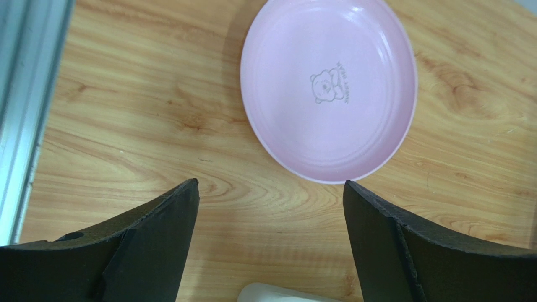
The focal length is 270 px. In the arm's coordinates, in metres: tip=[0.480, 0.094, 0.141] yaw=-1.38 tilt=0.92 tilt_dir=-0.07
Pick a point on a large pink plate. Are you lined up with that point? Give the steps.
Large pink plate: at (327, 88)
Going straight down, the gripper lands at: (231, 172)
Error right in the picture ≈ 0.100 m
Error up in the picture ≈ 0.089 m
Picture right, in the arm's axes = (cos(yaw), sin(yaw)) = (cos(-1.38), sin(-1.38)) = (0.190, -0.982)
Picture up, in the arm's axes = (-sin(yaw), cos(yaw)) = (0.982, 0.190)
Move = error right × picture right + error up × picture up = 0.100 × (0.190, -0.982) + 0.089 × (0.982, 0.190) = (0.106, -0.081) m
Goal = tip + move = (0.480, 0.094) + (0.106, -0.081) = (0.586, 0.013) m
Distance to move = √(0.106² + (-0.081)²) = 0.133 m
Lined up (within 0.02 m)? 0.133 ≥ 0.02, so no
